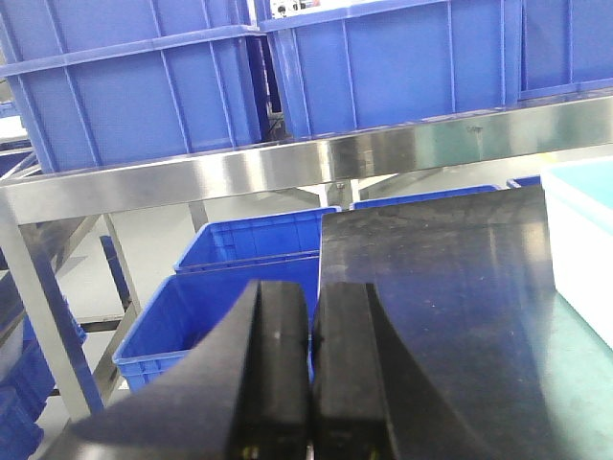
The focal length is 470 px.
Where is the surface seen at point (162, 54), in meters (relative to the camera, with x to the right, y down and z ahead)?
(-0.176, -0.201, 0.620)

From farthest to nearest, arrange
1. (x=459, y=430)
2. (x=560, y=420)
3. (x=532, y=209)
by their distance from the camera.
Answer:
1. (x=532, y=209)
2. (x=560, y=420)
3. (x=459, y=430)

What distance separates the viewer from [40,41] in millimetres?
630

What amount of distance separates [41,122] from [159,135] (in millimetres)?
164

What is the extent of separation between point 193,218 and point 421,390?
4.536 feet

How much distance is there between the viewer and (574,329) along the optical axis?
344 millimetres

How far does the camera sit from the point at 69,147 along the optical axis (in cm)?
67.4

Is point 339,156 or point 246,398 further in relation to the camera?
point 339,156

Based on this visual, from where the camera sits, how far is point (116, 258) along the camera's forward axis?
1428 mm

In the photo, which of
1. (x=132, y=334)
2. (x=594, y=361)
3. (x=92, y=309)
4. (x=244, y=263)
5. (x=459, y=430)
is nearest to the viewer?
(x=459, y=430)

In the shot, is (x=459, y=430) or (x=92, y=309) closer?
(x=459, y=430)

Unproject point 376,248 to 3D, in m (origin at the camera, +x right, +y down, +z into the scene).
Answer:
(0.087, 0.044, 0.516)

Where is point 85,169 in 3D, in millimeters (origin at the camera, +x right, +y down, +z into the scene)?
(-297, -56, 669)

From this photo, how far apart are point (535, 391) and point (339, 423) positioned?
27.4 cm

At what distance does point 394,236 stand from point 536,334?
212 millimetres

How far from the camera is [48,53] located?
633mm

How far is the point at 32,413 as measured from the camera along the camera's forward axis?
1.174 meters

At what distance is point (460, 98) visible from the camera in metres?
0.649

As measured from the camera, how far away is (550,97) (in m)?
0.708

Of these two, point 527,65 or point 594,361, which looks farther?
point 527,65

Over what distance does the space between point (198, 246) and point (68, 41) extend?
2.494 feet

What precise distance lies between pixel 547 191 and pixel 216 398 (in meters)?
0.358

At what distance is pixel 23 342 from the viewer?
1.315 meters
